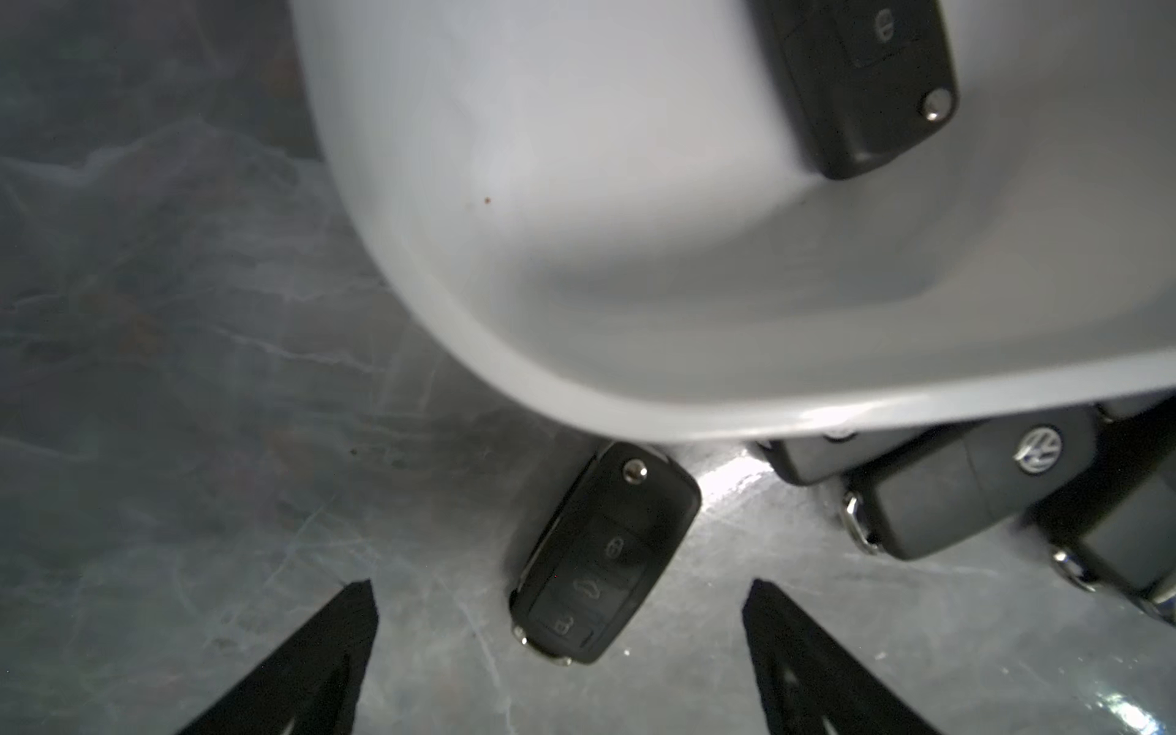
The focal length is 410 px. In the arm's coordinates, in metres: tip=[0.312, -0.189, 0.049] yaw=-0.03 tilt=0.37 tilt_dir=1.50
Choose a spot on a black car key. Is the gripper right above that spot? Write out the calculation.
Black car key: pixel (606, 547)
Spot straight below the gripper: (568, 551)
Error right in the picture ≈ 0.011 m
Error up in the picture ≈ 0.001 m
Picture right, in the arm's axes = (cos(yaw), sin(yaw)) = (cos(-0.03), sin(-0.03)) = (1.000, -0.030)
Picture up, in the arm's axes = (-sin(yaw), cos(yaw)) = (0.030, 1.000)
Move = error right × picture right + error up × picture up = 0.011 × (1.000, -0.030) + 0.001 × (0.030, 1.000) = (0.011, 0.001) m
Goal = tip + move = (0.312, -0.189) + (0.011, 0.001) = (0.323, -0.188) m
Length of the move = √(0.011² + 0.001²) = 0.011 m
Lined up (within 0.02 m)? 0.011 < 0.02, so yes
